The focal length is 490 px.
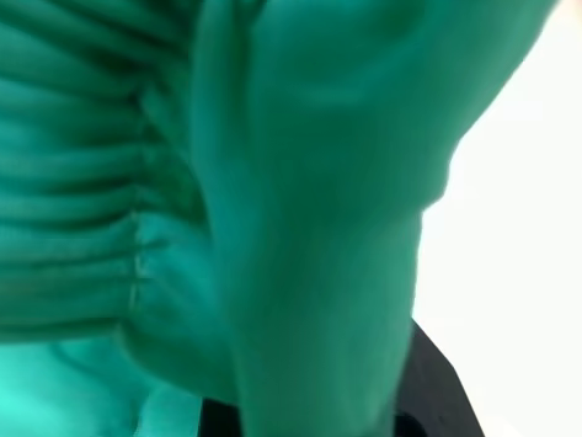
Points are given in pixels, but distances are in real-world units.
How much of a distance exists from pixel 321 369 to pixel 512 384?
0.217 m

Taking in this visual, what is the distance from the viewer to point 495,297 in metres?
0.264

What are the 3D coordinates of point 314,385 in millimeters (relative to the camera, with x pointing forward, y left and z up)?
(69, -3, -24)

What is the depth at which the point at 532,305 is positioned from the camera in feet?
0.912

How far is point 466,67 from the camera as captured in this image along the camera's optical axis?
8.7 centimetres

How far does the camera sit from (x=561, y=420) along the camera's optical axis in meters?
0.258

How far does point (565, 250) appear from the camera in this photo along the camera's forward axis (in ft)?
1.029

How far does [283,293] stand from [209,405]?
20 mm

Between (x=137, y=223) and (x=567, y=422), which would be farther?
(x=567, y=422)

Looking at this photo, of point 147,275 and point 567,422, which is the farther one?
point 567,422

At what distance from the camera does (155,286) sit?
73 millimetres

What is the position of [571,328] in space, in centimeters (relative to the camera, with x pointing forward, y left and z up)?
(29.0, -16.3, -6.4)

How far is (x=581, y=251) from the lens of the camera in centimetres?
32.3

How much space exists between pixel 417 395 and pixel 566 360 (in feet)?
0.840

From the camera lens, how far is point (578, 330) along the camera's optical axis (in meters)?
0.294

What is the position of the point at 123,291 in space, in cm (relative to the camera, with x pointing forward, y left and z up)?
(7.4, 2.6, -1.1)

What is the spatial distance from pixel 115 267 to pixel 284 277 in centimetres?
2.6

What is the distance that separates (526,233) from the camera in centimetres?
29.9
